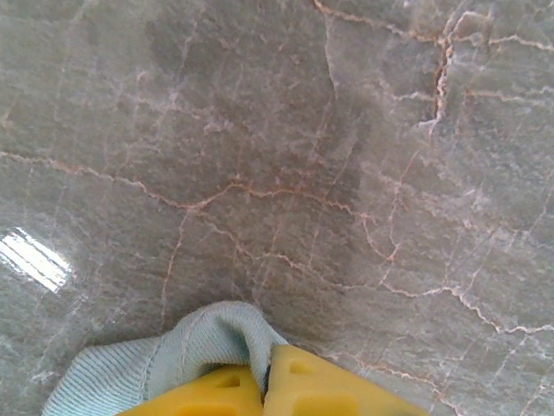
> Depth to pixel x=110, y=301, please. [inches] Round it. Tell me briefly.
The picture puts pixel x=110, y=301 at a depth of 3 in.
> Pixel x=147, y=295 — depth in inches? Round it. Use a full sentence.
Seen from the camera, pixel x=147, y=295 lies at a depth of 3 in.
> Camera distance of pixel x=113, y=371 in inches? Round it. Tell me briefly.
The picture puts pixel x=113, y=371 at a depth of 3 in.
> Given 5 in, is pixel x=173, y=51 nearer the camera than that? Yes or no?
yes
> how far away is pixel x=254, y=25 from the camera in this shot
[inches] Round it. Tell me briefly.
In camera coordinates, pixel x=254, y=25 has a depth of 3 in.
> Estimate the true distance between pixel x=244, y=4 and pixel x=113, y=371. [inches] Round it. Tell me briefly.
Straight-line distance, pixel x=244, y=4 to pixel x=113, y=371: 3 in.
